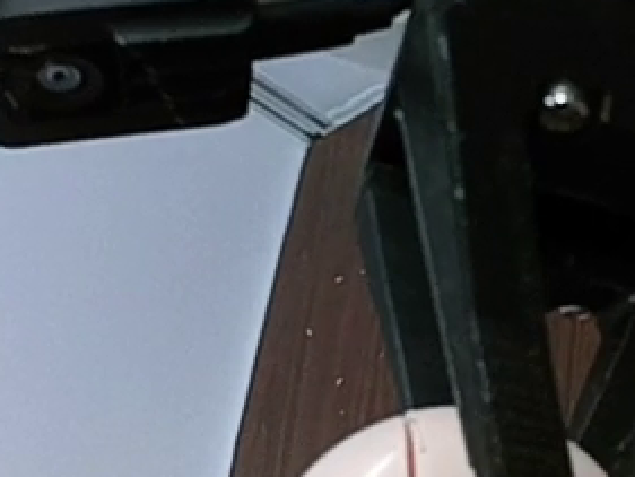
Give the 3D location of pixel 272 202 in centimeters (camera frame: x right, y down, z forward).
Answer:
(-5.4, -4.3, 91.0)

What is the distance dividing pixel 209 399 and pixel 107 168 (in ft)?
0.861

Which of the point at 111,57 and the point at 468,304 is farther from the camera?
the point at 111,57

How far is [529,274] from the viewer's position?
85 millimetres

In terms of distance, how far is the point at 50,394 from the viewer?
0.689 metres

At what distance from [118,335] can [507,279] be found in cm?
70.5

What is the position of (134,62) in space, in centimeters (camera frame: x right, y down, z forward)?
(-2.9, -2.6, 11.3)

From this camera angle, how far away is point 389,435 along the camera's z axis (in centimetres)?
9.2

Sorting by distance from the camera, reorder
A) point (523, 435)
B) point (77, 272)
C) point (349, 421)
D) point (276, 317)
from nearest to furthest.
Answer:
point (523, 435)
point (349, 421)
point (77, 272)
point (276, 317)

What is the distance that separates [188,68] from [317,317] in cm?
62.2

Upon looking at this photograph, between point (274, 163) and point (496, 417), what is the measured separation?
0.860 m

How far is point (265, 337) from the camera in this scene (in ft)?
2.616

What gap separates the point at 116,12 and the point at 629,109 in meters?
0.072

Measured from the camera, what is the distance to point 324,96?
0.918 m

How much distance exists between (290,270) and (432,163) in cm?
72.6

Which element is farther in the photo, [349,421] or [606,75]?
[349,421]

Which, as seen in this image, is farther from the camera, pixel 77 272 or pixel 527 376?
pixel 77 272

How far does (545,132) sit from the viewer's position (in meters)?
0.091

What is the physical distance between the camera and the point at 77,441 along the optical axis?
688mm

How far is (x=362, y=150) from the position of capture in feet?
2.667

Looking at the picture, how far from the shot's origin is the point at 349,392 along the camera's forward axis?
2.070 feet

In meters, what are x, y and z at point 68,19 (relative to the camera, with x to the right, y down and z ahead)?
(-0.037, -0.030, 0.103)

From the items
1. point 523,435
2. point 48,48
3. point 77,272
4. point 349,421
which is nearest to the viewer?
point 523,435
